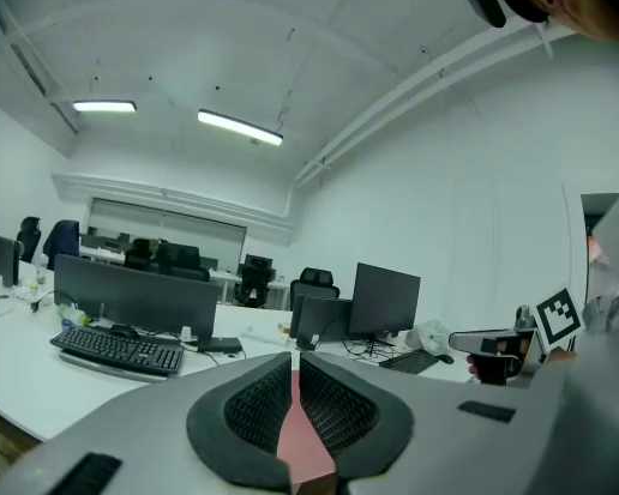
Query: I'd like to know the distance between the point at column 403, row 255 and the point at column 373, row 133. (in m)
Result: 1.82 metres
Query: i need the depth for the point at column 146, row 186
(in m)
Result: 2.32 metres
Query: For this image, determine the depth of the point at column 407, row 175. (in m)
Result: 1.68 metres
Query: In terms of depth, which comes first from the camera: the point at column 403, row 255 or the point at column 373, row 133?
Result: The point at column 403, row 255
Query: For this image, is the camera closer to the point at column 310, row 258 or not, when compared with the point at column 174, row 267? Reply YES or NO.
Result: NO
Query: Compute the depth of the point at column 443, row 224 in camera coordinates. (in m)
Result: 1.27 metres
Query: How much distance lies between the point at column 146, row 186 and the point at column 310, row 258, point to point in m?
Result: 3.09 metres
